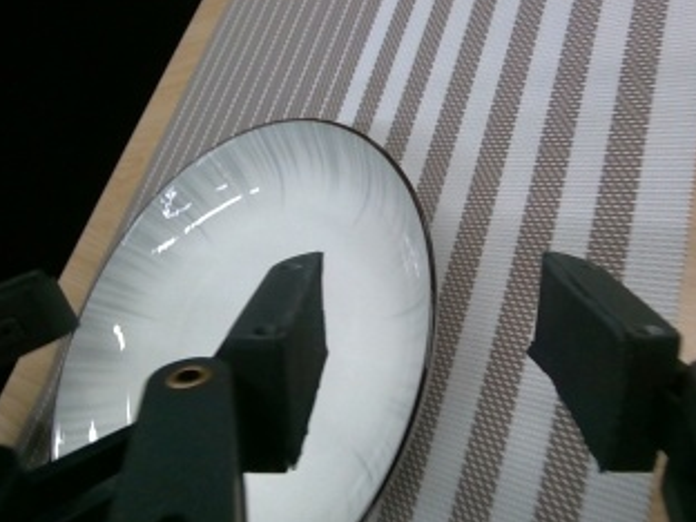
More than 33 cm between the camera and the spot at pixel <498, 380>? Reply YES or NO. NO
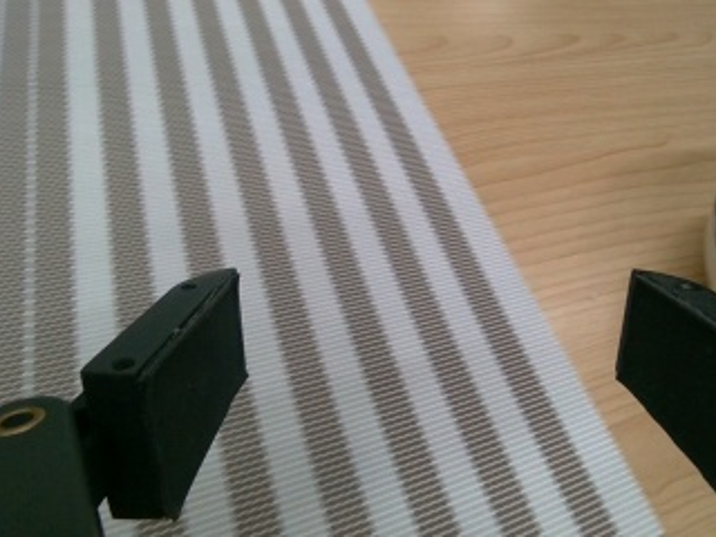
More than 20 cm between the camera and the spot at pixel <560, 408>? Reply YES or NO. NO
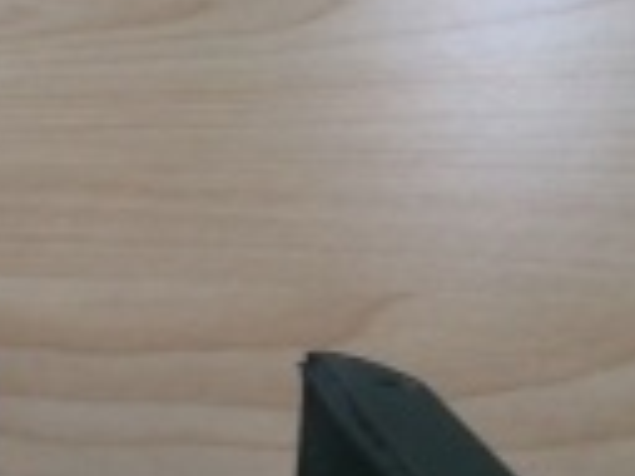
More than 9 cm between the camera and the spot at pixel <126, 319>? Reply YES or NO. YES
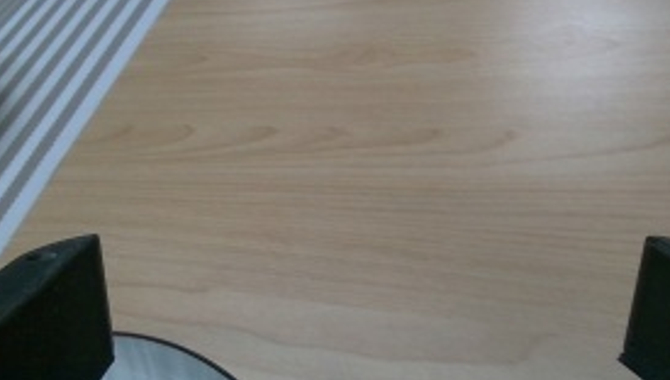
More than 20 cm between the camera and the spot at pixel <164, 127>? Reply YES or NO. YES
